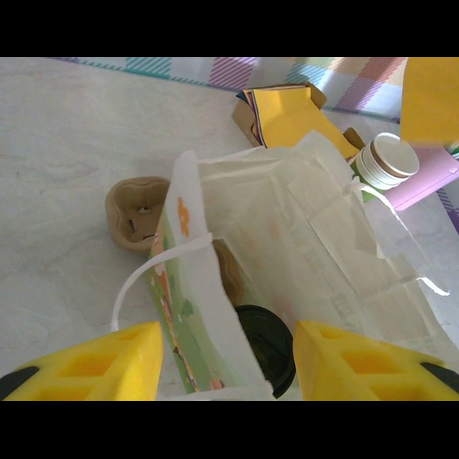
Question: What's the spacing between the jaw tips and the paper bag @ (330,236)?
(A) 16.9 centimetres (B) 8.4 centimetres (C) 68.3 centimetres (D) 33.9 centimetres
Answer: (A) 16.9 centimetres

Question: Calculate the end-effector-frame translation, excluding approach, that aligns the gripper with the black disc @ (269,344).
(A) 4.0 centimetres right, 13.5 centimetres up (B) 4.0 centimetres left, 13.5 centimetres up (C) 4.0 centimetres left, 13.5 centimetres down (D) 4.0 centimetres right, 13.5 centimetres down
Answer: (D) 4.0 centimetres right, 13.5 centimetres down

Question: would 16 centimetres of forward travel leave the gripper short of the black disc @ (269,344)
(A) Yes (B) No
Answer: (B) No

